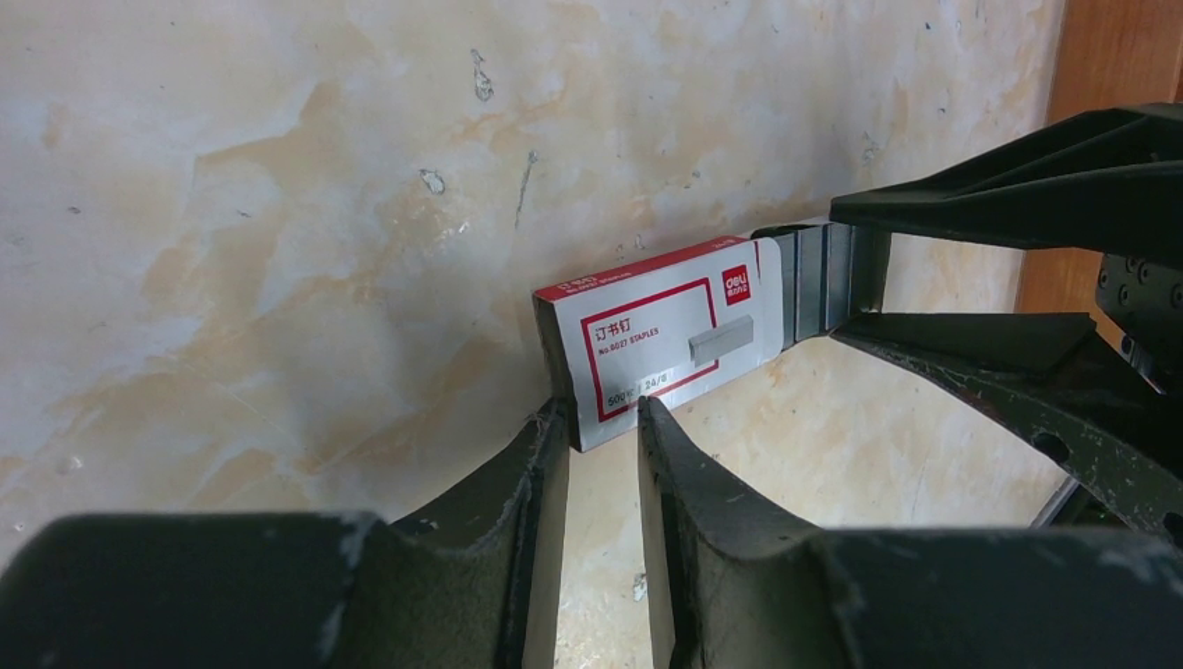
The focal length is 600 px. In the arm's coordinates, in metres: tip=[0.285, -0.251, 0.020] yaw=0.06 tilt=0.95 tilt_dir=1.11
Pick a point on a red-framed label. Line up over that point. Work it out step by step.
Red-framed label: at (656, 340)
Going straight down, the gripper lands at: (601, 412)
Gap right in the image ≈ 0.015 m
Gap up in the image ≈ 0.017 m
Image right, in the arm's axes = (cos(yaw), sin(yaw)) = (cos(0.06), sin(0.06)) = (0.998, 0.060)
Image up, in the arm's axes = (-sin(yaw), cos(yaw)) = (-0.060, 0.998)
Move = gap right · image right + gap up · image up = 0.015 · (0.998, 0.060) + 0.017 · (-0.060, 0.998) = (0.014, 0.018) m
Target = tip + move = (0.285, -0.251) + (0.014, 0.018) = (0.299, -0.233) m
Distance to move = √(0.014² + 0.018²) = 0.023 m
Lined up before the move (within 0.02 m)? 0.023 ≥ 0.02, so no
